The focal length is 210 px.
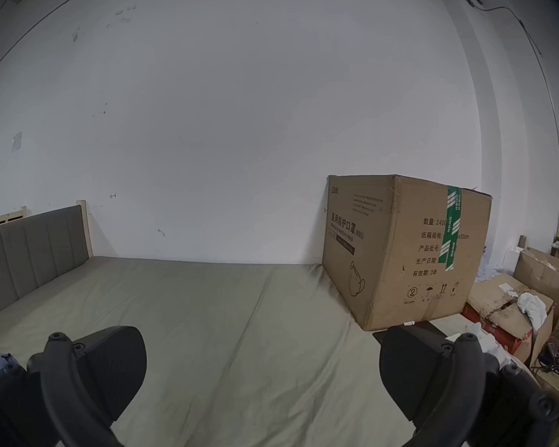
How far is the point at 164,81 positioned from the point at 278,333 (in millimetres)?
1366

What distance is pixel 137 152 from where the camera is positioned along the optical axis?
97.2 centimetres

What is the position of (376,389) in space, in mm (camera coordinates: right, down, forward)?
(245, 394, 367)

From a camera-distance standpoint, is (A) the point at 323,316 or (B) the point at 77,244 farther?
(B) the point at 77,244

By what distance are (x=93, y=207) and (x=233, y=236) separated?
97.1 cm

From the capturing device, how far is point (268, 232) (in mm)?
1132

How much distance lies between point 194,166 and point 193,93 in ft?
1.391

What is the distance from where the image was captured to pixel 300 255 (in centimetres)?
117.2

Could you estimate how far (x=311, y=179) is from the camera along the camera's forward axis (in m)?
1.098

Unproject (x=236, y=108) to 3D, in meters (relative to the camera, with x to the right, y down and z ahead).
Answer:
(-0.214, -0.605, 0.987)

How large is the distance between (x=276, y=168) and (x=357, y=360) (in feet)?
3.018

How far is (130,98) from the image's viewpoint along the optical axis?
89.7 centimetres

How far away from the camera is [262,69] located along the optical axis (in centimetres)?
95.0

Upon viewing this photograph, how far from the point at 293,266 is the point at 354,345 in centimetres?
62.7

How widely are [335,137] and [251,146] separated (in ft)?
1.498

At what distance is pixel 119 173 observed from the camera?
0.981 metres

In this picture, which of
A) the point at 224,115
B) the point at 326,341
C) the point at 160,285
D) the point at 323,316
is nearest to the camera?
the point at 326,341

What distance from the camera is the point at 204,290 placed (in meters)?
0.806

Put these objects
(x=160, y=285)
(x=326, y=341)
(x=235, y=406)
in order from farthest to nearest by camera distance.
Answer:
(x=160, y=285) → (x=326, y=341) → (x=235, y=406)

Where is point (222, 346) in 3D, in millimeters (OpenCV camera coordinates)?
(-156, 345, 510)

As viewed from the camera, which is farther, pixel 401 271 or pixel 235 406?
pixel 401 271

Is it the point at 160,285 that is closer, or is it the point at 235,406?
the point at 235,406

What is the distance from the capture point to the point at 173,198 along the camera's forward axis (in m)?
1.047
